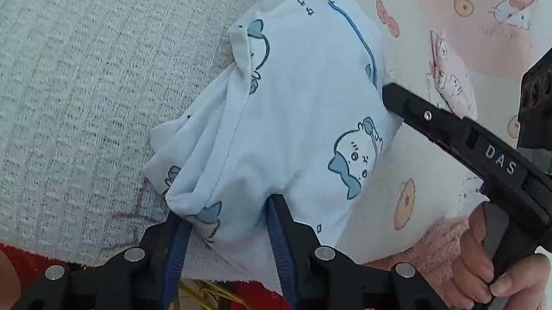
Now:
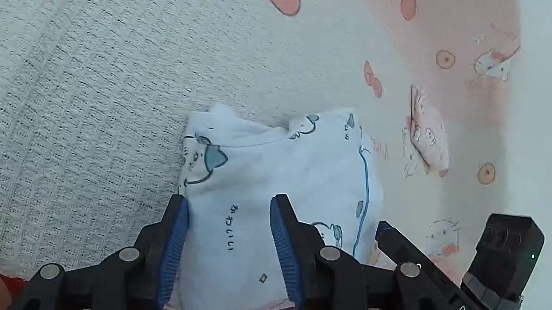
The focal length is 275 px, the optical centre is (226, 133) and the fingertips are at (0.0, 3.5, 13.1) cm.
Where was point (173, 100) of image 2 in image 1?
[143, 24]
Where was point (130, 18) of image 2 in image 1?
out of view
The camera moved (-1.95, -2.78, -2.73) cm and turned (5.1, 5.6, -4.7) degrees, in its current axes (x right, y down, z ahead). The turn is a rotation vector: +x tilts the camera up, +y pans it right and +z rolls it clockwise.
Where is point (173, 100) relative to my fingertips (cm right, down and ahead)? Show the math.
In image 1: (143, 24)
Lens distortion: too large to triangulate
Estimated depth ≈ 15.0 cm
Right of the camera = (x - centre x) · depth / focal length = (173 - 226) · 15.0 / 275 = -2.9 cm
Down from the camera = (y - centre y) · depth / focal length = (100 - 133) · 15.0 / 275 = -1.8 cm
From the fingertips = (right, down, depth) - fingertips = (-2.9, -1.8, 15.0) - (0.0, 3.5, 13.1) = (-2.9, -5.3, 1.9) cm
Would the fingertips close on that exact spot? no
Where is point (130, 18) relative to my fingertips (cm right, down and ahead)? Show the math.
In image 1: out of view, so can't triangulate
Estimated depth ≈ 13.7 cm
Right of the camera ≈ -5.4 cm
Down from the camera ≈ -6.4 cm
From the fingertips = (right, down, depth) - fingertips = (-5.4, -6.4, 13.7) - (0.0, 3.5, 13.1) = (-5.4, -9.9, 0.6) cm
Would the fingertips close on that exact spot? no
